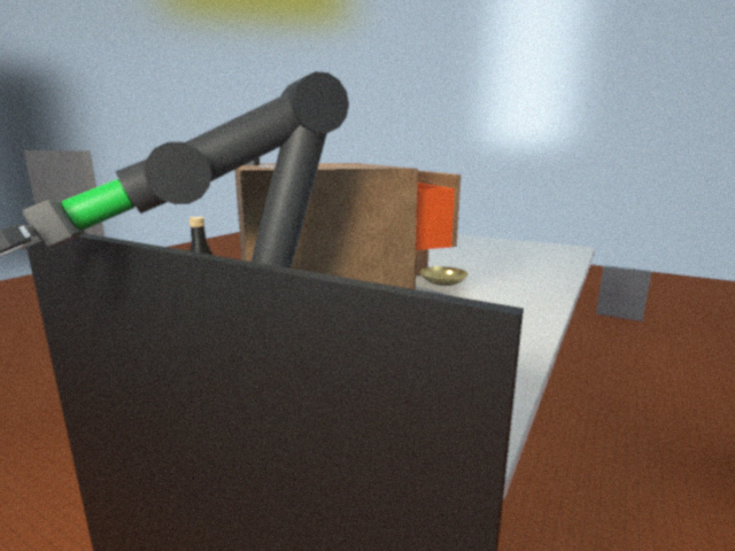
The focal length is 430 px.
Can you measure the bowl at x=443, y=273 to the spot at x=423, y=273? (Unit: cm)
=> 7.3
Work out how far the spot at x=256, y=178 is from the camera's viewpoint. (Unit: cm)
=> 73.5
How far does the camera sit from the spot at x=732, y=410? (Unit: cm)
=> 214.8
Range to the bowl at x=443, y=273? (Unit: cm)
=> 131.6
Is the spot at x=332, y=272 nearer the camera than the spot at x=517, y=413 is? True or false?
=> False.
